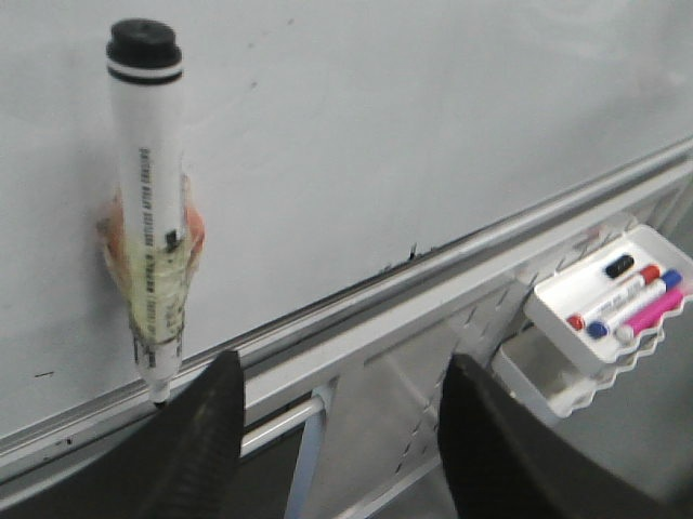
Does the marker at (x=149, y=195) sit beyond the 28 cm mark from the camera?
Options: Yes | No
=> No
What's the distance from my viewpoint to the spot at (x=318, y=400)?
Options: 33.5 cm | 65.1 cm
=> 33.5 cm
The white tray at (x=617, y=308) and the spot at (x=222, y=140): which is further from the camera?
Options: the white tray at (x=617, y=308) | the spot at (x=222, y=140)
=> the white tray at (x=617, y=308)
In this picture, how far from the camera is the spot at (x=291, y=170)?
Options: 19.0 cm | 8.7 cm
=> 19.0 cm
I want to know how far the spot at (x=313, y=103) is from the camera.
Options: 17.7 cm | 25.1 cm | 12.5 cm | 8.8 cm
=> 17.7 cm
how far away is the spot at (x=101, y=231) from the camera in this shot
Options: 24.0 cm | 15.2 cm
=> 15.2 cm
